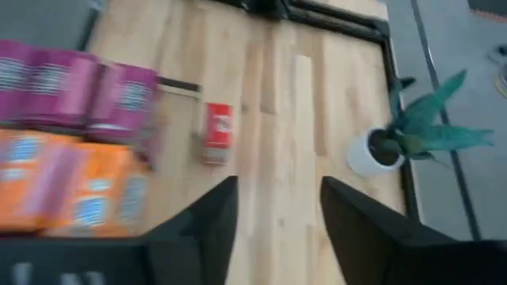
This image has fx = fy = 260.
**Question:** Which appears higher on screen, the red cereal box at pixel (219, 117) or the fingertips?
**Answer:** the red cereal box at pixel (219, 117)

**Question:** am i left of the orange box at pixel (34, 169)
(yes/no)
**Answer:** no

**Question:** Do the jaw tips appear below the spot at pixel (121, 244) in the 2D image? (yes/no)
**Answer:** no

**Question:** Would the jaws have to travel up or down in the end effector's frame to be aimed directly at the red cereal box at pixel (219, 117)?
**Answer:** down

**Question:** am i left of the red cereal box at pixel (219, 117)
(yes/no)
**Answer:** no

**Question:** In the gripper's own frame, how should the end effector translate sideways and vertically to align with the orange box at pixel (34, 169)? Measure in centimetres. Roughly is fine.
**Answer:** 18 centimetres to the left, 3 centimetres down

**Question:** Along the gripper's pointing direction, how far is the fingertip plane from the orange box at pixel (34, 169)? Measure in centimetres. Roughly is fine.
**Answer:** about 8 centimetres

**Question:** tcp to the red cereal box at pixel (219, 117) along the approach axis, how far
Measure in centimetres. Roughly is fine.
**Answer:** about 30 centimetres

